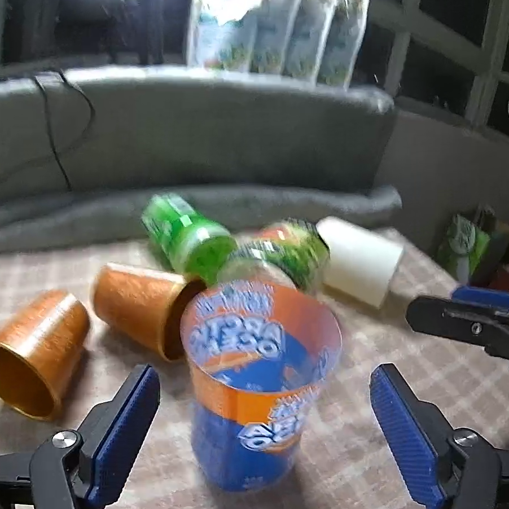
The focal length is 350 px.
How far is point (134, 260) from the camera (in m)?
0.376
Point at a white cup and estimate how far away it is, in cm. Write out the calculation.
Position in the image: (364, 259)
Opposite edges: (339, 290), (364, 229)
Size in pixels = √((364 − 339)² + (290 − 229)²) = 66 px
Real size ≈ 7.1 cm
Depth = focal length × real size ÷ size in pixels = 350 × 7.1 ÷ 66 = 37.7 cm
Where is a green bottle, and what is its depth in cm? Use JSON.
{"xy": [194, 244], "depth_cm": 31.6}
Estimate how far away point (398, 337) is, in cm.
33.6
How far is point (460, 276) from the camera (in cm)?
73.4
